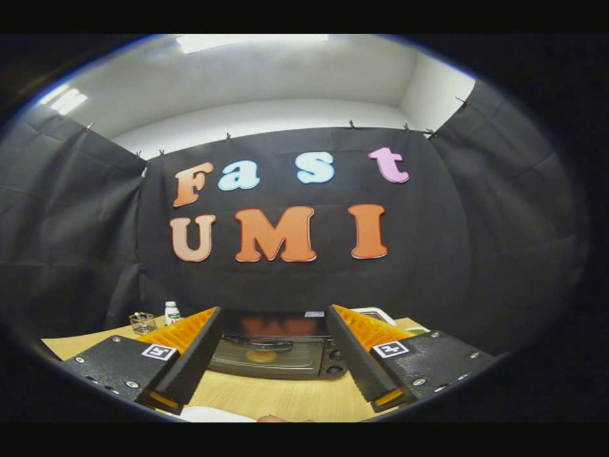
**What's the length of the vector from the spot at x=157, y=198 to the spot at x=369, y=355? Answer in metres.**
1.221

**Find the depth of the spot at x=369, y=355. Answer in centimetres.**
7.2

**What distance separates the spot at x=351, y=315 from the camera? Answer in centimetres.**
12.2

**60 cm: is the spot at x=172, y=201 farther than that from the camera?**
Yes.

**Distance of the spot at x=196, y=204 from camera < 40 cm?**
No.

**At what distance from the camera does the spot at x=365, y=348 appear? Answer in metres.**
0.080

